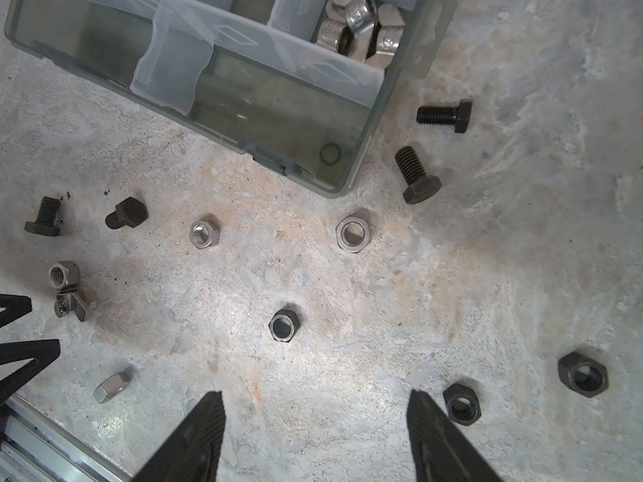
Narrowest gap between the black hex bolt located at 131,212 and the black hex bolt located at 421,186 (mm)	214 mm
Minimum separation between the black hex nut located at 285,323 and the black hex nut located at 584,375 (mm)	173 mm
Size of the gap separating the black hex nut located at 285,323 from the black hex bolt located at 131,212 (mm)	140 mm
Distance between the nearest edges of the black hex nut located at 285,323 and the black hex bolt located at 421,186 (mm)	113 mm
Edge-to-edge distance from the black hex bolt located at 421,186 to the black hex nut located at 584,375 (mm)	126 mm
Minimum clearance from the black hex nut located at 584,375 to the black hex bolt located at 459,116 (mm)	147 mm
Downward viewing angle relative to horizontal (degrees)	77°
